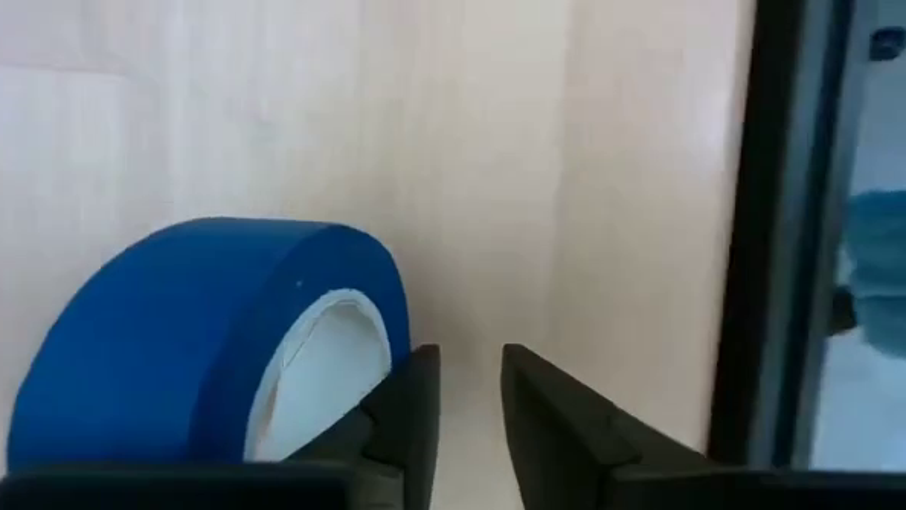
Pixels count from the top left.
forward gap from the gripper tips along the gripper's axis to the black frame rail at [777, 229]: 2.7 cm.
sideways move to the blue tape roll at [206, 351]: Left: 3.9 cm.
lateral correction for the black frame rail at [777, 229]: Right.
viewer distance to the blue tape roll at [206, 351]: 6.5 cm.
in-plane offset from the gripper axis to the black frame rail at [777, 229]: Right: 8.1 cm, up: 2.4 cm.
